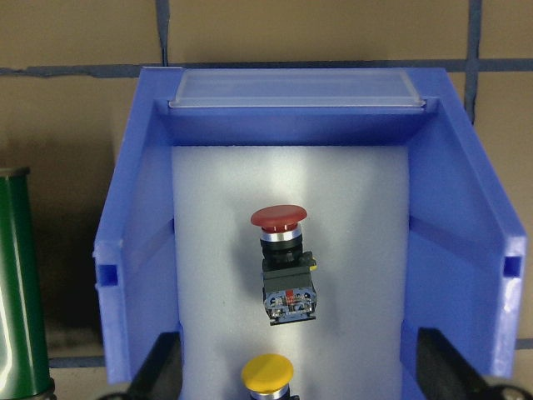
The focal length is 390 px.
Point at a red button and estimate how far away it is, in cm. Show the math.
Location: (276, 218)
Edge pixels: (251, 221), (304, 216)
Span in pixels = sqrt((304 - 251)^2 + (221 - 216)^2) = 53 px
Physical span ≈ 3.6 cm
Depth = focal length * physical span / span in pixels = 390 * 3.6 / 53 = 26.5 cm
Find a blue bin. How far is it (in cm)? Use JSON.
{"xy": [467, 235], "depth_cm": 21.3}
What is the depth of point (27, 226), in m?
0.250
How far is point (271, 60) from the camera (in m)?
0.300
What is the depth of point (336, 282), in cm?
29.4
